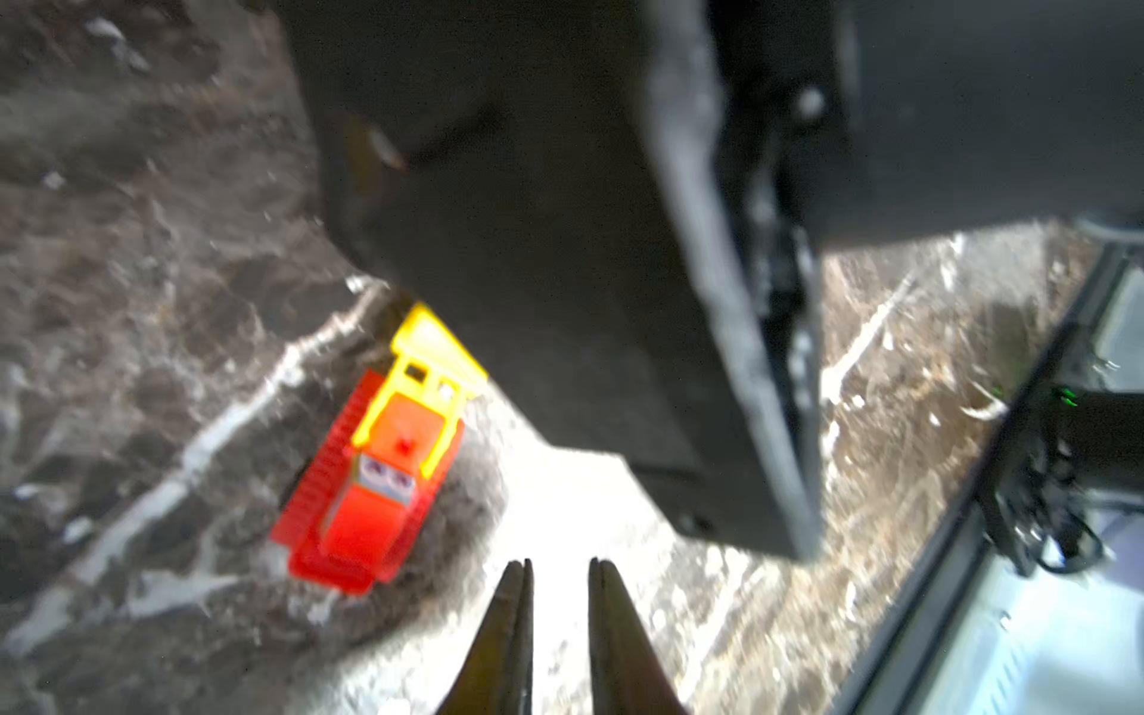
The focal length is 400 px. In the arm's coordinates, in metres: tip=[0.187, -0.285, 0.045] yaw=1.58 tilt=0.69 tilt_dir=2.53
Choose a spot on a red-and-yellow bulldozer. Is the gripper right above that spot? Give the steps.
Red-and-yellow bulldozer: at (377, 470)
Spot straight below the gripper: (514, 526)
Error right in the picture ≈ -0.041 m
Error up in the picture ≈ 0.024 m
Picture right, in the arm's axes = (cos(yaw), sin(yaw)) = (cos(1.58), sin(1.58)) = (-0.009, 1.000)
Picture up, in the arm's axes = (-sin(yaw), cos(yaw)) = (-1.000, -0.009)
Move = error right × picture right + error up × picture up = -0.041 × (-0.009, 1.000) + 0.024 × (-1.000, -0.009) = (-0.024, -0.041) m
Goal = tip + move = (0.187, -0.285) + (-0.024, -0.041) = (0.163, -0.326) m
Length of the move = √((-0.024)² + (-0.041)²) = 0.048 m
Lined up (within 0.02 m)? 0.048 ≥ 0.02, so no
